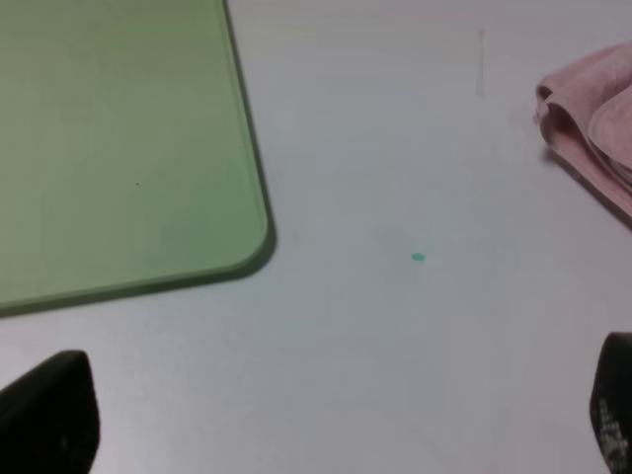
Forward distance along the tool axis, fingertips to the towel seen at (x=592, y=129)? Use mm. Digits only.
Answer:
315
For the next grasp on the tray seen at (x=119, y=148), shift left or shift right?
Answer:
left
Is the towel seen at (x=592, y=129) to your left, gripper-wise?
Answer:
No
how far forward must the claw go to be level with the tray seen at (x=119, y=148)
Use mm. Digits only.
Answer:
337
